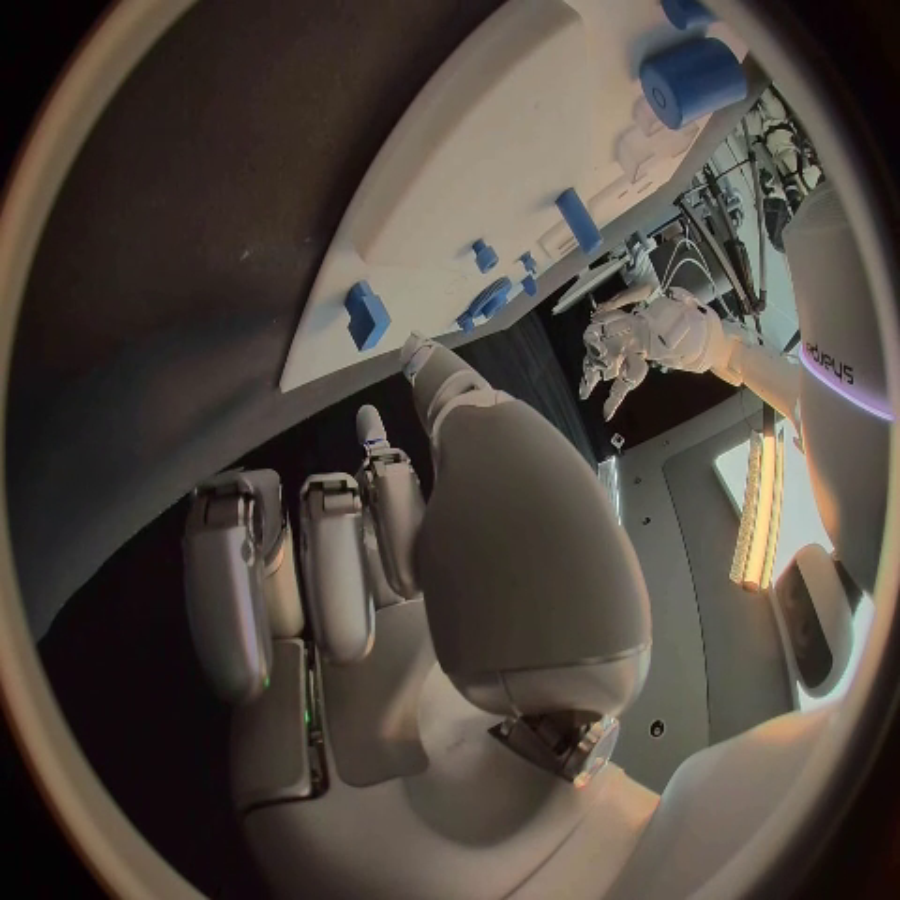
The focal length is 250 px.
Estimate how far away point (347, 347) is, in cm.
19.1
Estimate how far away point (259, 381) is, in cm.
14.1
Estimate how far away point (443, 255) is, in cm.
12.9
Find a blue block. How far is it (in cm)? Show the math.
Position in the image: (370, 319)
Edges: (349, 323), (384, 305)
Size in the image = √((384 − 349)² + (323 − 305)²) = 39 px
Physical size ≈ 2.1 cm
Distance = focal length × physical size ÷ size in the image = 250 × 2.1 ÷ 39 = 13.5 cm
